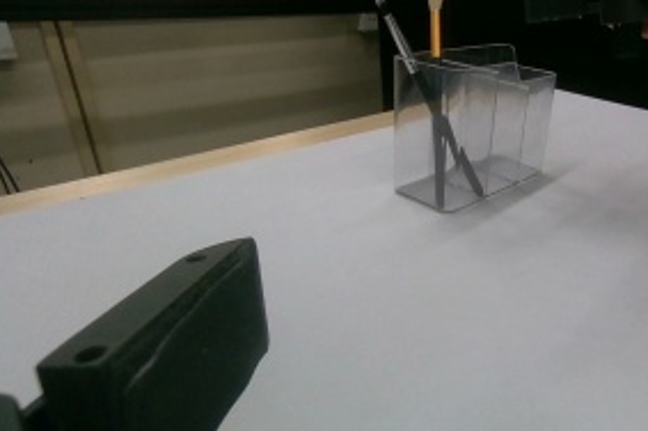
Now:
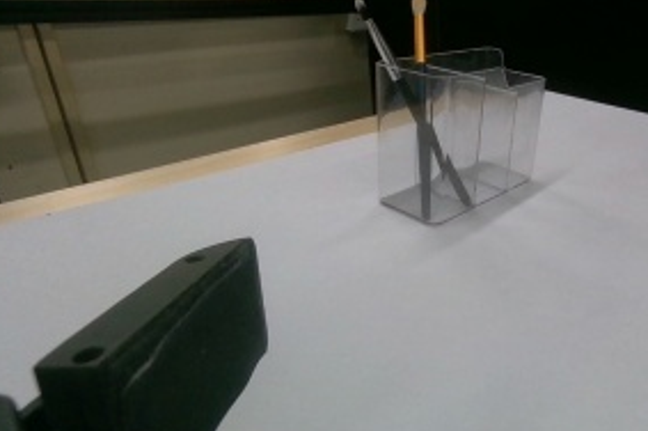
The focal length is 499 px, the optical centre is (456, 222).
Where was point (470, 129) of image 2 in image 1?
[483, 123]
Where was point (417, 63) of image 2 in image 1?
[433, 57]
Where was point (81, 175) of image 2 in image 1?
[98, 168]
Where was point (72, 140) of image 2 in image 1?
[90, 136]
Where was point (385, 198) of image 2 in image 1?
[400, 187]
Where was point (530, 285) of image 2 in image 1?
[540, 271]
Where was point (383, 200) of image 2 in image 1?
[398, 189]
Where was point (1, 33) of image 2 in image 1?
[24, 30]
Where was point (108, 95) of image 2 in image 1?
[125, 91]
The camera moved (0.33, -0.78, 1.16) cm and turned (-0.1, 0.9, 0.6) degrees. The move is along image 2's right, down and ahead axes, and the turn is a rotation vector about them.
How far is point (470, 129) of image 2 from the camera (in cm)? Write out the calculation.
Same point in image 1: (483, 123)
Lens distortion: small
Corrected for the turn = (483, 123) rotated by (0.1, -0.9, -0.6) degrees = (474, 122)
Shift in y = 122 − 129 = -7 px, too small to triangulate
Depth by eye ≈ 32.8 cm
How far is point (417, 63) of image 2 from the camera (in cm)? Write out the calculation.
Same point in image 1: (433, 57)
Lens distortion: small
Corrected for the turn = (433, 57) rotated by (0.1, -0.9, -0.6) degrees = (423, 56)
Shift in y = 56 − 63 = -7 px, too small to triangulate
Depth by eye ≈ 33.6 cm
